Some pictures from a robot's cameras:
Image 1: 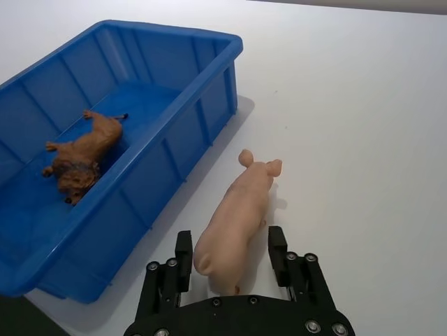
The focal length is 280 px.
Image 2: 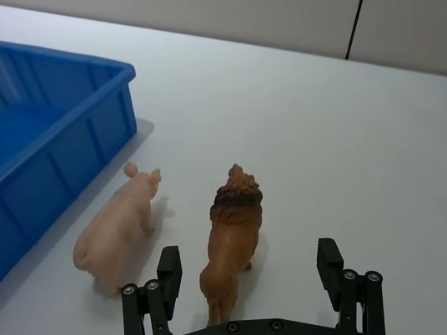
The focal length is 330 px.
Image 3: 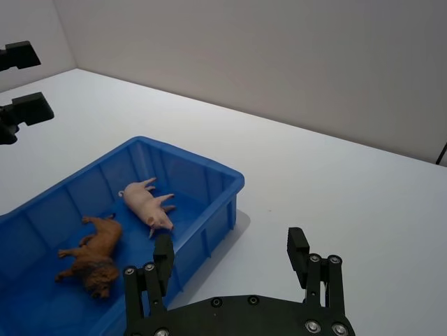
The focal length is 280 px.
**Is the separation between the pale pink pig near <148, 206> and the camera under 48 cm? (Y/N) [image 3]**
Y.

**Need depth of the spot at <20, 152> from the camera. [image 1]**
The estimated depth of the spot at <20, 152> from the camera is 26.3 cm.

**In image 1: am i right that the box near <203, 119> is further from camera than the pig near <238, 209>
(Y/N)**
Y.

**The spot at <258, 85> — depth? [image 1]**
The estimated depth of the spot at <258, 85> from the camera is 31.1 cm.

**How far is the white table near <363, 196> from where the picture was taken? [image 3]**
The white table near <363, 196> sits 36.8 cm from the camera.

